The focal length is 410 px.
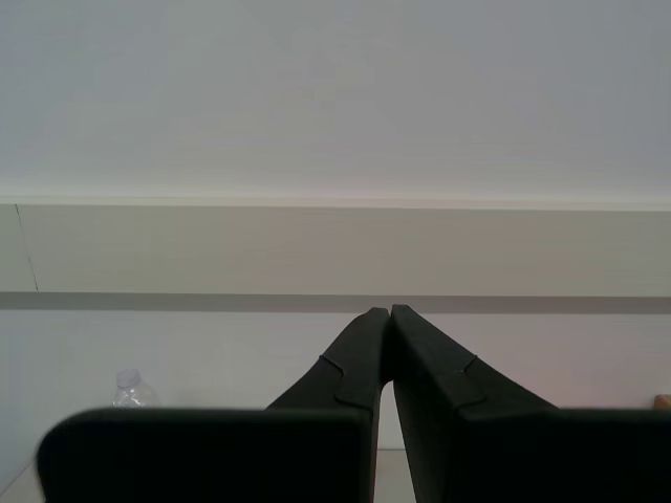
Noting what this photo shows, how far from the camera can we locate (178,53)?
0.39m

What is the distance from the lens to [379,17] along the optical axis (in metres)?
0.38

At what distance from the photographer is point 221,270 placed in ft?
1.46

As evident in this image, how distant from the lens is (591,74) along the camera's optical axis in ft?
1.30

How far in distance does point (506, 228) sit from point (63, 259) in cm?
47.5

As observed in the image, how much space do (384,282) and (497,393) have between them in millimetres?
391

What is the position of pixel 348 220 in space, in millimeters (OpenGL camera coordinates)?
(5, 36, -425)

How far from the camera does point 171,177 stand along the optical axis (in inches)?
16.82

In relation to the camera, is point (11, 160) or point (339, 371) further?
point (11, 160)

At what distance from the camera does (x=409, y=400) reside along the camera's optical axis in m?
0.08

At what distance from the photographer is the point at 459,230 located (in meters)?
0.43

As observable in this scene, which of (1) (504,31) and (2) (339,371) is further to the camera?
(1) (504,31)

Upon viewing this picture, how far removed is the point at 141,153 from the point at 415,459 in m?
0.43

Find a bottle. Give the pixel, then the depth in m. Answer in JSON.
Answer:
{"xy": [131, 389], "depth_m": 0.521}

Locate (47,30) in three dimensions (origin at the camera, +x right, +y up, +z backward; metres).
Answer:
(-0.276, 0.209, -0.380)

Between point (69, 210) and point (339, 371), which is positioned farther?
point (69, 210)

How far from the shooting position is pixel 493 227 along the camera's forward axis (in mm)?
428

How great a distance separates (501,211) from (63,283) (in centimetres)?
48.0
